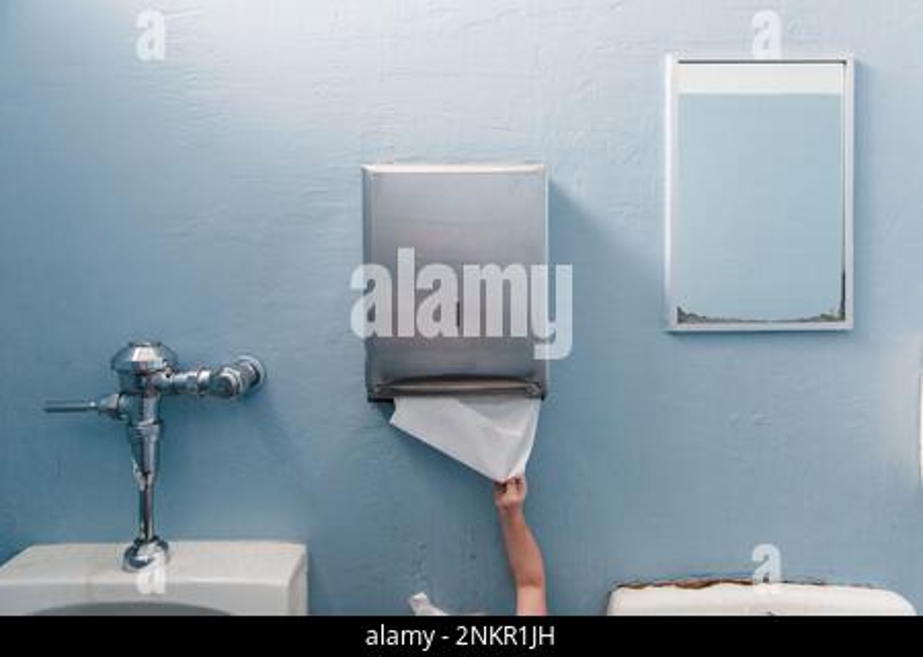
Give me the range from the camera to the rectangular mirror at (x=759, y=194).
A) 1.96 m B) 0.49 m C) 3.92 m D) 0.98 m
Answer: A
How far is the chrome flush valve at (x=146, y=423) from me, looking through this camera?
A) 3.84 m B) 1.91 m C) 7.71 m
Answer: B
What's the camera's distance to the white mirror frame at (x=846, y=191)?
A) 1.20 m B) 1.97 m
Answer: B
The chrome flush valve at (x=146, y=423) is how far from the white mirror frame at (x=846, y=191)?
A) 2.00 m B) 0.73 m C) 1.21 m D) 0.44 m
Answer: C
